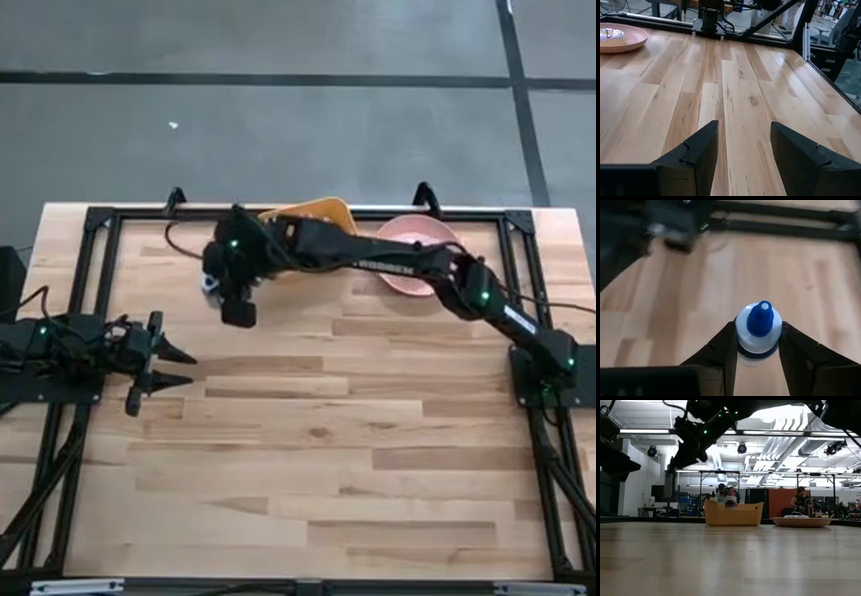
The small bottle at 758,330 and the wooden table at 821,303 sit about 0.249 m from each other.
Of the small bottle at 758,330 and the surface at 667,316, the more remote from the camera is the surface at 667,316.
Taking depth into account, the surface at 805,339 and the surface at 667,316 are 0.239 m apart.
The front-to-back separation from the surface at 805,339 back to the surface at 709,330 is 0.192 m.
